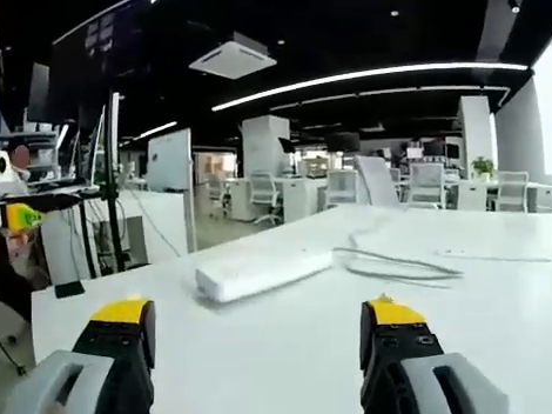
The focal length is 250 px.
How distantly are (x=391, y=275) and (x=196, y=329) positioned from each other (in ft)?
0.99

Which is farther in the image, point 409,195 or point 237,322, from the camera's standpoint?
point 409,195

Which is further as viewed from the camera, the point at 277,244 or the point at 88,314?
the point at 277,244

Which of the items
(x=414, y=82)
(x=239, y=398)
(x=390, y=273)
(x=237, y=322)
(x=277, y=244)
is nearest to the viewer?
(x=239, y=398)

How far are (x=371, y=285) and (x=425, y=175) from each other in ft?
9.50

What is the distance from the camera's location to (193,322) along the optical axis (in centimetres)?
25.1

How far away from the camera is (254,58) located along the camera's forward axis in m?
2.92

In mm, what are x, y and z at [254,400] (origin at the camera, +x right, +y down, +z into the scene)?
(-13, 147, 145)

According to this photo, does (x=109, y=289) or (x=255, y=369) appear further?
(x=109, y=289)

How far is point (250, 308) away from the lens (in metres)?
0.29

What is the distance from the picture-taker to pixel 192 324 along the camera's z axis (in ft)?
0.81

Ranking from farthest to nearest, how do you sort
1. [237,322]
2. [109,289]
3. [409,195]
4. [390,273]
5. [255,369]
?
[409,195]
[390,273]
[109,289]
[237,322]
[255,369]

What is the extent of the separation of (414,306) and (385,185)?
1363 millimetres

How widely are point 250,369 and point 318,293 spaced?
0.553 feet

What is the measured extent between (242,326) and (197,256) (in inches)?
10.37

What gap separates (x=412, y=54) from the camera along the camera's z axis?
2911 mm

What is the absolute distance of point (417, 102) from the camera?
4466 millimetres

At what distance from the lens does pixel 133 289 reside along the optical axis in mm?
311

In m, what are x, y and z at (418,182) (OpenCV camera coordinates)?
(1.776, -0.271, 2.696)

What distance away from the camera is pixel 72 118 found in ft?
3.25

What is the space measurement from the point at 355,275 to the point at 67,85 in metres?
1.21

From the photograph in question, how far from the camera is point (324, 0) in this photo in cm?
195.3

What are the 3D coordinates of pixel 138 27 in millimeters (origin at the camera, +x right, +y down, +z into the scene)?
(-464, -613, 582)
